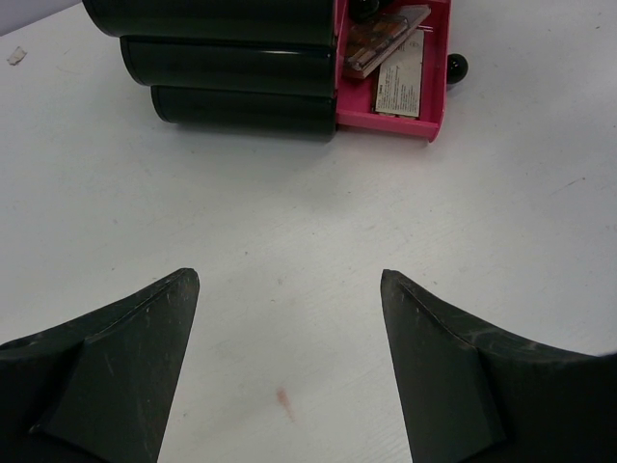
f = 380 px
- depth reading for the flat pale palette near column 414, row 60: 0.406 m
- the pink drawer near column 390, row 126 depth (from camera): 0.373 m
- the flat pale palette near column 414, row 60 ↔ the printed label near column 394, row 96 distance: 0.053 m
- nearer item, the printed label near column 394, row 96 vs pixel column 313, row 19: Pixel column 313, row 19
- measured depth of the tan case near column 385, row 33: 0.401 m
